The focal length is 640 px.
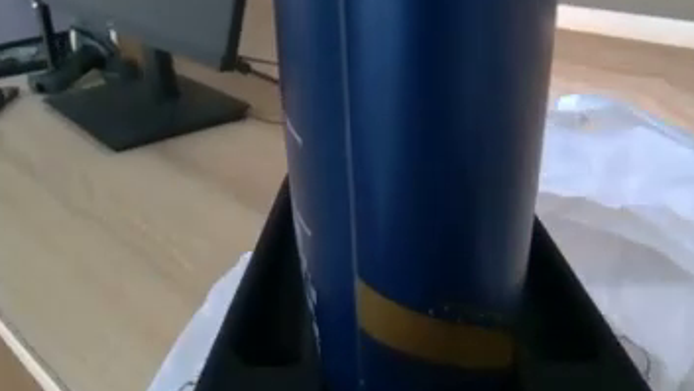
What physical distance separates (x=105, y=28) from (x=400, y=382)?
0.741 meters

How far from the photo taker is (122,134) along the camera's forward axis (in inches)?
26.90

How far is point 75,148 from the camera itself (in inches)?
26.46

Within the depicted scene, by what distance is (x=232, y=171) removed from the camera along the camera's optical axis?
62.4 centimetres

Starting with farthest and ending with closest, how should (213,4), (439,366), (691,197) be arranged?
1. (213,4)
2. (691,197)
3. (439,366)

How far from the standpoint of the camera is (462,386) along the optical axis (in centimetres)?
7.4

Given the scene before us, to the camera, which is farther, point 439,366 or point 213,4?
point 213,4

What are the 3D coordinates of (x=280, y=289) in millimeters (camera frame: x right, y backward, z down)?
(-9, -90, 13)

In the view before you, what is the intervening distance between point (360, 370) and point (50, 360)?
1.194 ft

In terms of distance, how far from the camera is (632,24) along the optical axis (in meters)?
0.427

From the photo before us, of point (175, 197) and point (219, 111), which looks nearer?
point (175, 197)

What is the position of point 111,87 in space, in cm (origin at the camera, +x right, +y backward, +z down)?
(-30.3, -82.9, -13.9)

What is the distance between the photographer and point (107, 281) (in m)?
0.457

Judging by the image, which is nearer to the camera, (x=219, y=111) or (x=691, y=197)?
(x=691, y=197)

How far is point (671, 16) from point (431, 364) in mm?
426

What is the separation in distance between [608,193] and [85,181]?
48.2 cm

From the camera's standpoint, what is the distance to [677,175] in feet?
0.856

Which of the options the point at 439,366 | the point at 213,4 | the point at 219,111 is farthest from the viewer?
the point at 219,111

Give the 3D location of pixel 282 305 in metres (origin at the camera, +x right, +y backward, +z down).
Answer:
(-0.009, -0.088, 0.015)

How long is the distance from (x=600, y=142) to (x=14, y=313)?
0.373 meters

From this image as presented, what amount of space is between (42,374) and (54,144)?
0.371 m

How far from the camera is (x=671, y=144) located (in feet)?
0.865

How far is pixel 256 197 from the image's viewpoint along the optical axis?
0.578 metres
